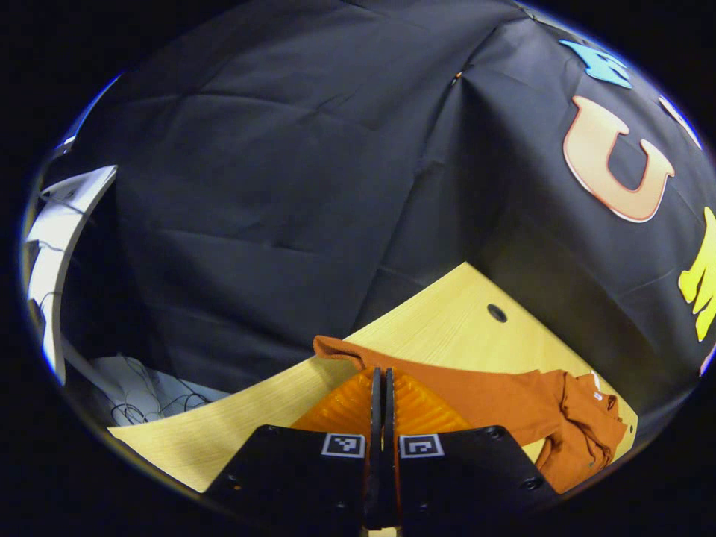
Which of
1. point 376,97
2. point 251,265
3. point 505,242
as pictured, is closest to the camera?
point 376,97

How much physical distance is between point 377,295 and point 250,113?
617 millimetres

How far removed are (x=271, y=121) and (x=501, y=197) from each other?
0.504m

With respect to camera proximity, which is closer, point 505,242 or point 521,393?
point 521,393

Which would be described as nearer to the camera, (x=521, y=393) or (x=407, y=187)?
(x=521, y=393)

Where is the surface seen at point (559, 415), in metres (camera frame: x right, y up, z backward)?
(0.265, -0.231, -0.173)

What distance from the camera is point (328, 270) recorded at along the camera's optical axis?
0.595 meters

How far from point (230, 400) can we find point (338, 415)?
94mm

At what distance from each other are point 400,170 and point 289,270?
0.371 m

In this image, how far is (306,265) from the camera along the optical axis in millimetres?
572

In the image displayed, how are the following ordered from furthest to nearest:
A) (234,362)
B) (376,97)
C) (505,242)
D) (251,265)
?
(234,362)
(251,265)
(505,242)
(376,97)

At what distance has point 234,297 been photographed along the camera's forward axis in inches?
22.29

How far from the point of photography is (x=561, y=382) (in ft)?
0.754

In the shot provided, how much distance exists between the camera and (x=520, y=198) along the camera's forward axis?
1.281 ft

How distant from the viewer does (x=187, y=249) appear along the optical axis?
454mm

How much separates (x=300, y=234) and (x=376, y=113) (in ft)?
1.126

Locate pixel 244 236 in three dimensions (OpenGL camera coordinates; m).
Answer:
(-0.256, 0.082, -0.486)

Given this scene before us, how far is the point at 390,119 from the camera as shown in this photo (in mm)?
412

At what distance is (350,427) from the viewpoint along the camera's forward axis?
7.5cm

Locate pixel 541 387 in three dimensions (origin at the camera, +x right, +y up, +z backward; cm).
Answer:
(25.5, -19.5, -22.4)

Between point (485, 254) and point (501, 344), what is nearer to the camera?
point (501, 344)

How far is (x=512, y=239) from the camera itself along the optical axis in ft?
1.426

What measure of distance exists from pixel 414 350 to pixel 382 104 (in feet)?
1.686
